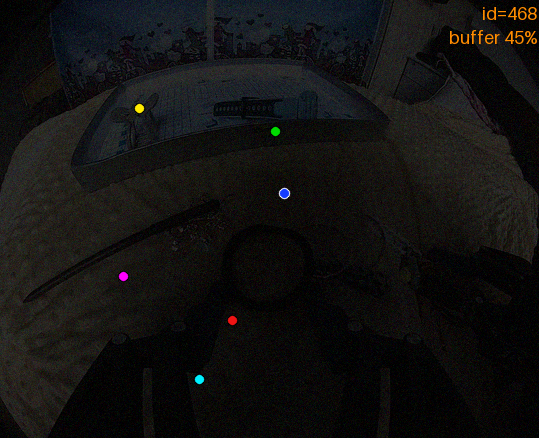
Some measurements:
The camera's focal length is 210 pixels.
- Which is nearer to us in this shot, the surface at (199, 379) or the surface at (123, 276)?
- The surface at (199, 379)
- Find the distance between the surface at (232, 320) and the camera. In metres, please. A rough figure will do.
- About 0.10 meters
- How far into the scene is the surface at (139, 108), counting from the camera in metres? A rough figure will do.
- About 0.14 meters
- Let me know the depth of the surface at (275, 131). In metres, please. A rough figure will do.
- About 0.16 meters
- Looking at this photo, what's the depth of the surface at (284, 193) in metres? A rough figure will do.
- About 0.15 meters
